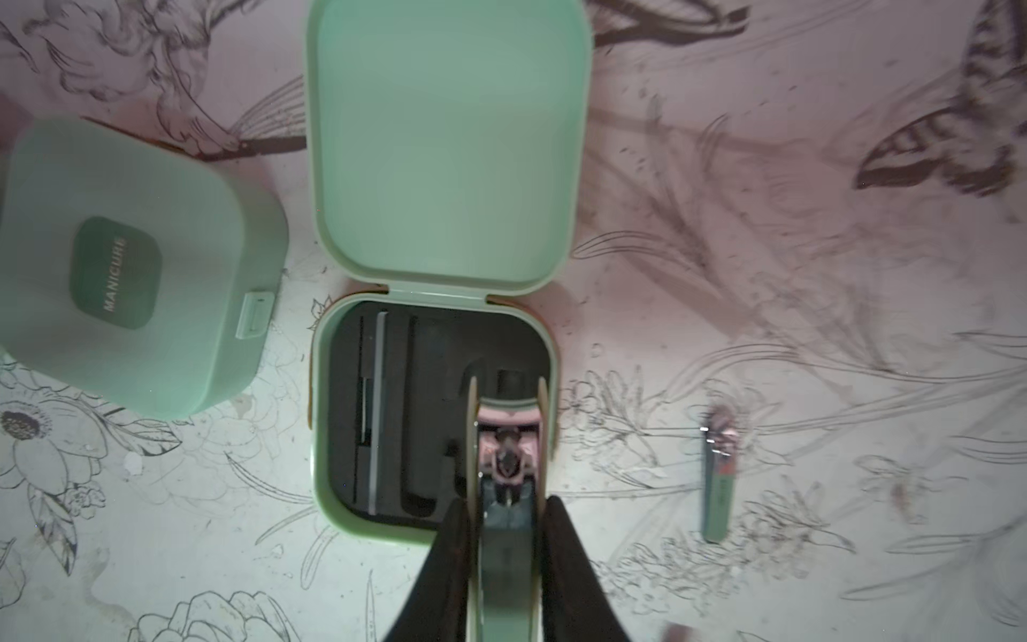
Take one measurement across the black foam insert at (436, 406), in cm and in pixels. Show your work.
True span ~ 9.7 cm
Edges: (425, 527), (445, 309)
Span in pixels = sqrt((445 - 425)**2 + (527 - 309)**2) = 219 px
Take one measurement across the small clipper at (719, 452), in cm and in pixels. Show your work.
True span ~ 6.2 cm
Edges: (719, 405), (721, 541)
Span in pixels = sqrt((721 - 719)**2 + (541 - 405)**2) = 136 px
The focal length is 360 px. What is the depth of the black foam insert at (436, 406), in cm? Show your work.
Depth = focal length * true span / span in pixels = 360 * 9.7 / 219 = 15.9 cm
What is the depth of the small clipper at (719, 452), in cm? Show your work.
Depth = focal length * true span / span in pixels = 360 * 6.2 / 136 = 16.4 cm
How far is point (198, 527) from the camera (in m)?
0.193
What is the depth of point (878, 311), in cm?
15.8
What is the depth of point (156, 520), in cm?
19.4
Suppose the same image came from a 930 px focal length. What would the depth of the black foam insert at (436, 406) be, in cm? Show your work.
Depth = focal length * true span / span in pixels = 930 * 9.7 / 219 = 41.2 cm
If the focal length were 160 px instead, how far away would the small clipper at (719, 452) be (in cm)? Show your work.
Depth = focal length * true span / span in pixels = 160 * 6.2 / 136 = 7.3 cm
